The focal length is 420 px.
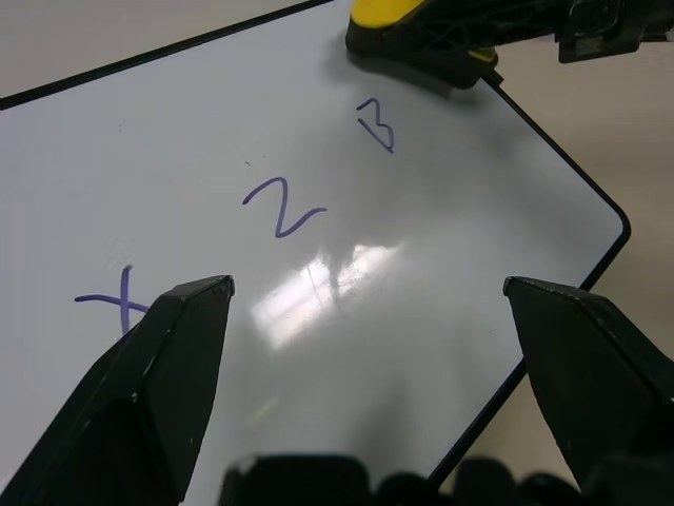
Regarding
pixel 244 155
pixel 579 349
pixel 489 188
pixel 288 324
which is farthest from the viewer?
pixel 489 188

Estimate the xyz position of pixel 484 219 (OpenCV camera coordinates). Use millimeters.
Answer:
(68, -18, 190)

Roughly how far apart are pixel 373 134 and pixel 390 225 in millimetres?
48

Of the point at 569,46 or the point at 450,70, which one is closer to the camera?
the point at 569,46

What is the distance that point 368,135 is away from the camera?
0.19m

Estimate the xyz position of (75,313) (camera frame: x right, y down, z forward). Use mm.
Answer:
(-80, 17, 127)

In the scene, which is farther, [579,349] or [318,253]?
[318,253]

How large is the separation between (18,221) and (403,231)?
138 millimetres

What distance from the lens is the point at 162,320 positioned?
7.2 cm

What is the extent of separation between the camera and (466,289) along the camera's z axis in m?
0.17

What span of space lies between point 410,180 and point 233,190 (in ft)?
0.26

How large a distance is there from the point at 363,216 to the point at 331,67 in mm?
85

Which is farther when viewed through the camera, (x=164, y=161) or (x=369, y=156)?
(x=369, y=156)

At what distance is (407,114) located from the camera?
0.676 ft

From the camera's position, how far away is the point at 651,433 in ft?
0.20

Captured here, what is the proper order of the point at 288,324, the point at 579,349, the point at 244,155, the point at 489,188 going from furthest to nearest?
the point at 489,188 > the point at 244,155 > the point at 288,324 > the point at 579,349

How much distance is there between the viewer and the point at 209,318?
0.09 meters

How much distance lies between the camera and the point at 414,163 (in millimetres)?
193

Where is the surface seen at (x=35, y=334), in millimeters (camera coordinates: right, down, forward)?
(-89, 23, 122)

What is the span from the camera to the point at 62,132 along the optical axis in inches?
5.91

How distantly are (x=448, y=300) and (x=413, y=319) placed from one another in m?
0.02

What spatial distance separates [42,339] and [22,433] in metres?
0.03

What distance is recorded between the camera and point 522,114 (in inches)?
9.08
